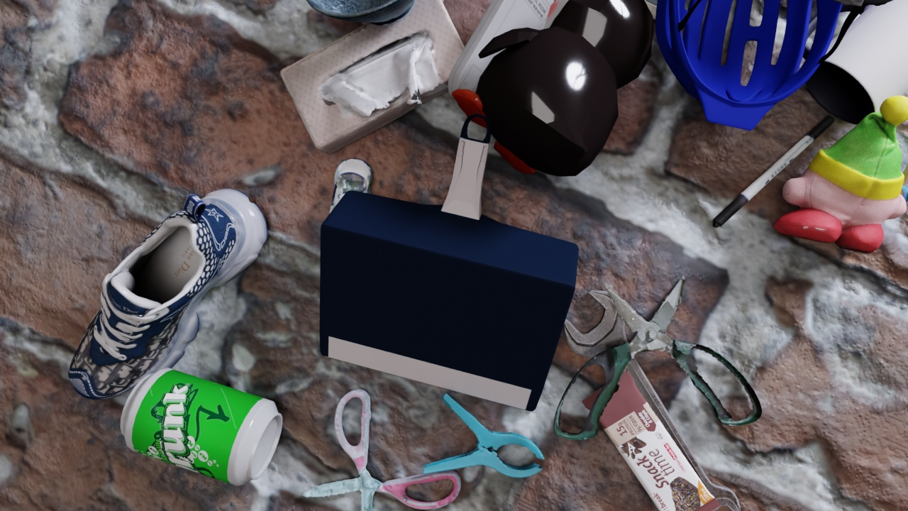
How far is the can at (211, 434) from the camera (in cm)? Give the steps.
Edge pixels: (125, 402), (275, 452)
True size ≈ 16.1 cm
Size in the image = √((275 - 125)² + (452 - 402)²) = 158 px
Focal length ≈ 650 px
Depth = focal length · true size / size in the image = 650 · 16.1 / 158 = 66.2 cm
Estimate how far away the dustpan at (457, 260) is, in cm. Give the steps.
Edge pixels: (475, 115), (475, 397)
True size ≈ 27.3 cm
Size in the image = 397 - 115 = 282 px
Depth = focal length · true size / size in the image = 650 · 27.3 / 282 = 62.9 cm
